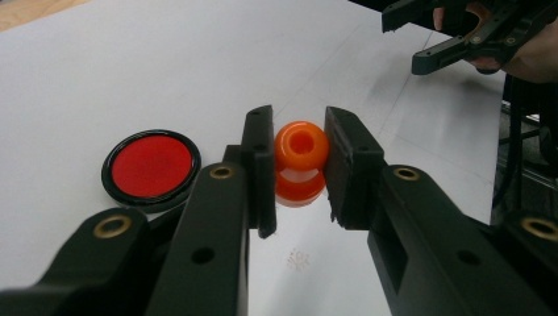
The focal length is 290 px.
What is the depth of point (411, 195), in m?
0.07
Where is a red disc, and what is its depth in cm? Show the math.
Location: (152, 167)
Edge pixels: (112, 166), (191, 166)
Apparent span = 191 - 112 = 79 px
Physical span ~ 5.5 cm
Distance = focal length * physical span / apparent span = 290 * 5.5 / 79 = 20.2 cm
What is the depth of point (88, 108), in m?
0.25
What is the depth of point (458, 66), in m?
0.37
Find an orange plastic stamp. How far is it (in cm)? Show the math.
Location: (300, 140)
Edge pixels: (301, 121), (301, 206)
Apparent span = 206 - 121 = 85 px
Physical span ~ 3.2 cm
Distance = focal length * physical span / apparent span = 290 * 3.2 / 85 = 10.9 cm
